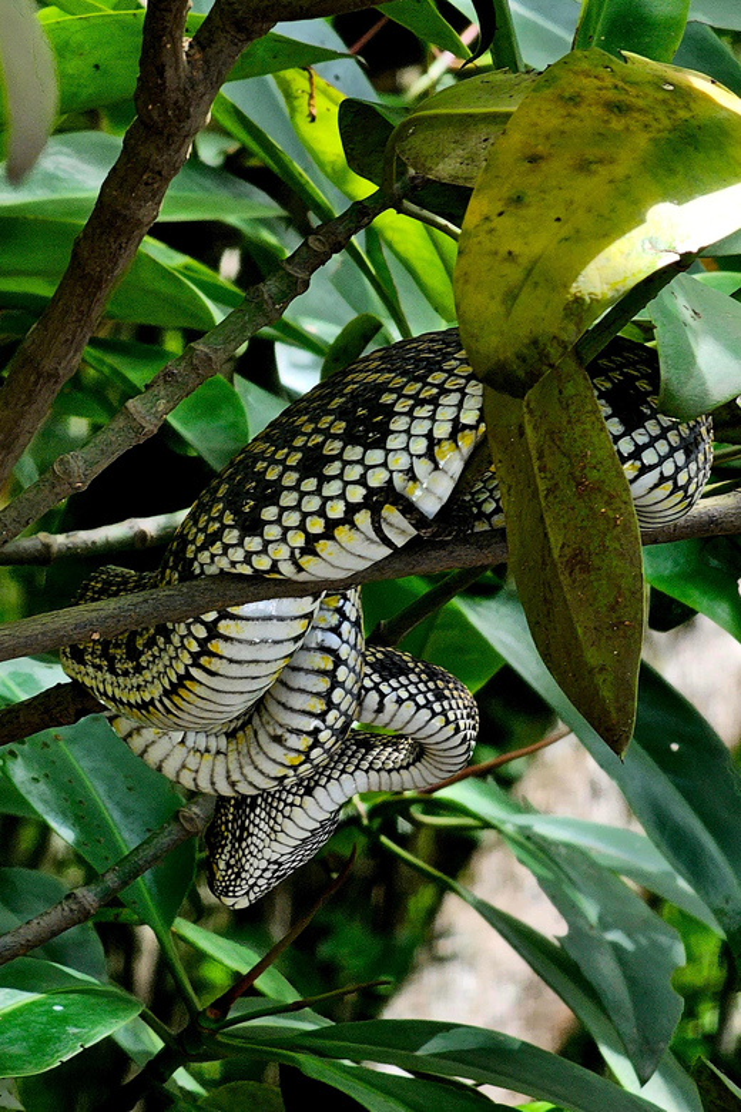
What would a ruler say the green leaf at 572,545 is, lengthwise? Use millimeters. I'd say 108 millimeters.
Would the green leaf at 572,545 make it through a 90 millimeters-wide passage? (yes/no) yes
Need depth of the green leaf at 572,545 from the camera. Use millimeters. Looks like 465 millimeters.
